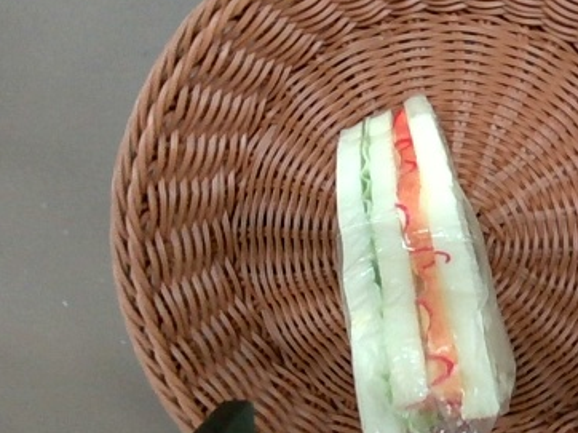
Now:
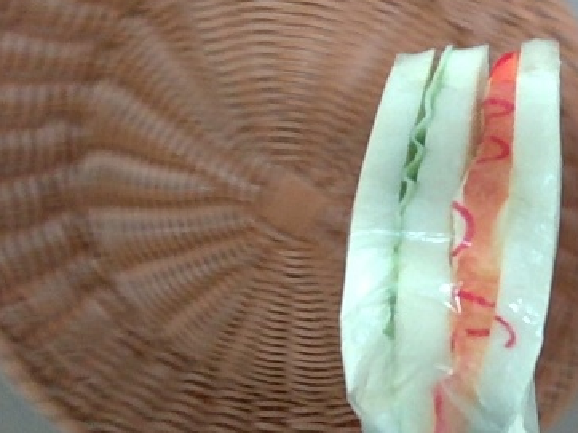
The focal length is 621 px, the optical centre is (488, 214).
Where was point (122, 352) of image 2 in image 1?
[274, 392]
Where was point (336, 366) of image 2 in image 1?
hidden
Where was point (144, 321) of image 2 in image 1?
[292, 362]
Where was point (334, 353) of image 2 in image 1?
hidden
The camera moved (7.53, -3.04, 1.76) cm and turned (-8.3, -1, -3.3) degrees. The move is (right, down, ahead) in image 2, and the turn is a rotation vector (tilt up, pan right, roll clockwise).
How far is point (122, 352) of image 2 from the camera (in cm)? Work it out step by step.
In image 1: (274, 392)
Lens distortion: small
With the camera's turn undone = (274, 392) rotated by (8.3, 1, 3.3) degrees = (285, 285)
Disparity in x = 285 - 122 = 163 px
Pixels from centre = 285 - 488 = -203 px
Depth = (focal length * move right - pixels from centre * move ahead) / disparity = (621 * 7.53 - (-203) * 1.76) / 163 = (4676.13 - (-357.28)) / 163 = 5033.41 / 163 = 30.9 cm
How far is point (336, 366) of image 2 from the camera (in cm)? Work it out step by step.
In image 1: hidden, so can't triangulate
Estimated depth: about 31.5 cm
